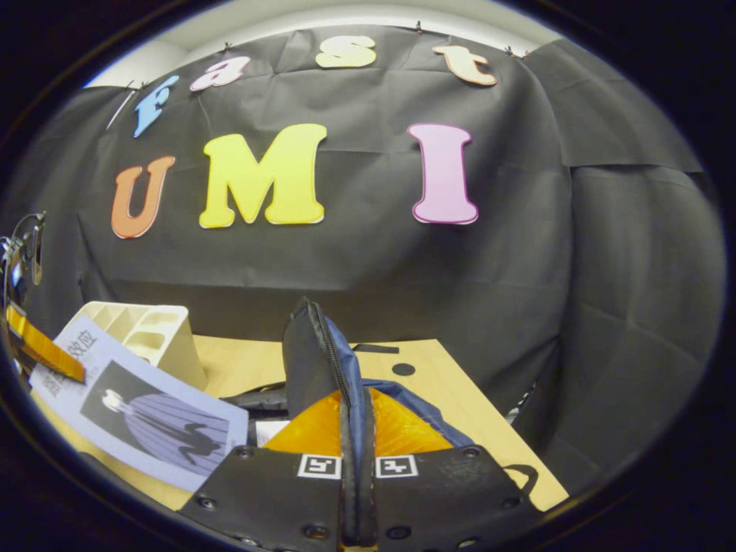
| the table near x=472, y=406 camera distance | 41.6 cm |
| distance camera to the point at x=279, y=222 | 59.6 cm |
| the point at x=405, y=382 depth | 51.4 cm |
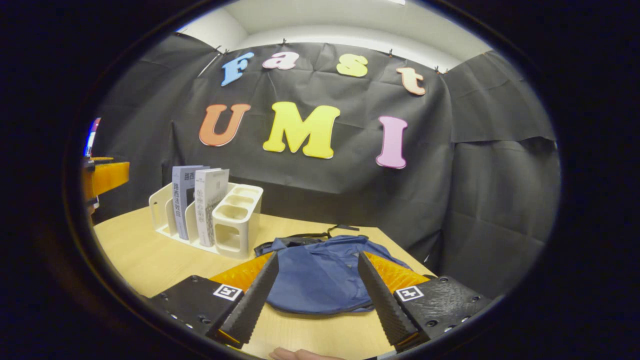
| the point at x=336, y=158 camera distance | 77.7 cm |
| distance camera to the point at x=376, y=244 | 52.8 cm |
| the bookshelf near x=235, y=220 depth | 36.5 cm |
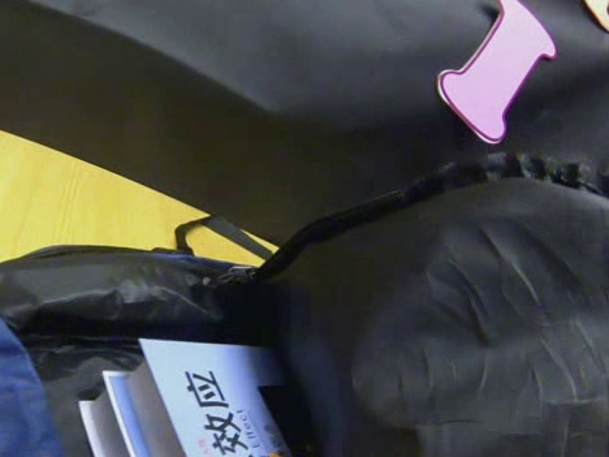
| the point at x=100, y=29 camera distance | 35.9 cm |
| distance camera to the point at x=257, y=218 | 60.7 cm |
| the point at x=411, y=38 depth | 47.5 cm |
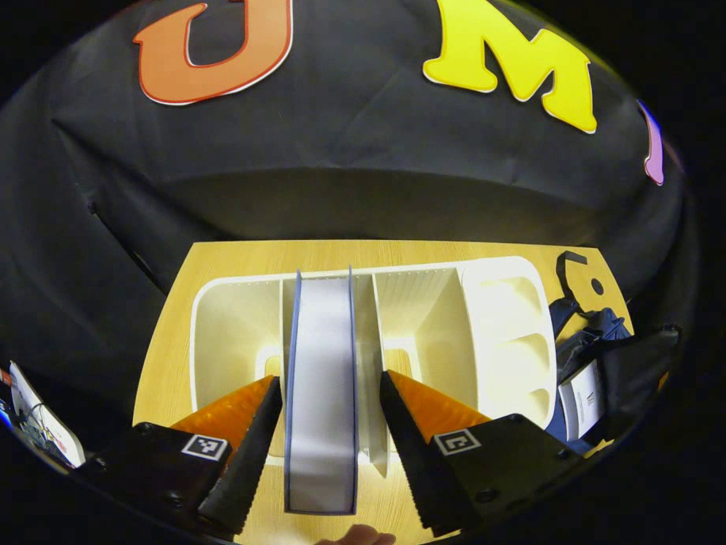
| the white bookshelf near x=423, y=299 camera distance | 26.4 cm |
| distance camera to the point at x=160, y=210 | 38.6 cm |
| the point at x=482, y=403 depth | 17.4 cm |
